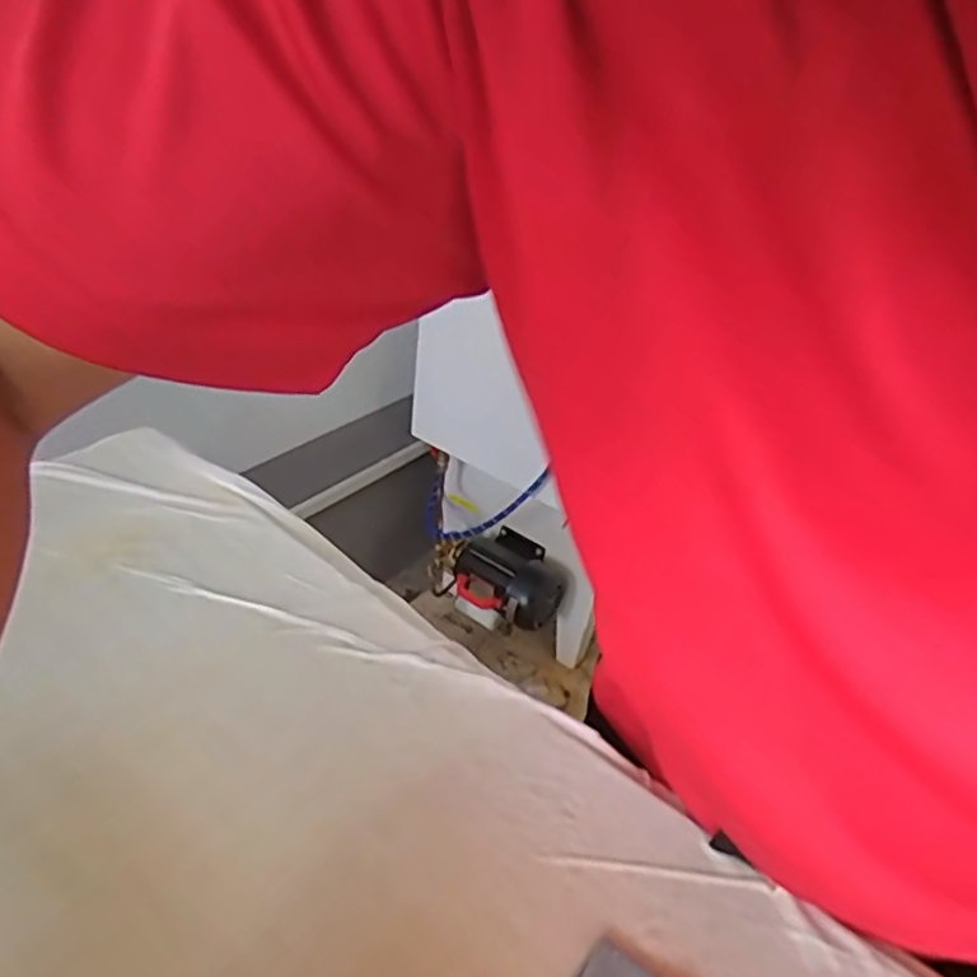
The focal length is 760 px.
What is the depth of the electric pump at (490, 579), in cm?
155.2
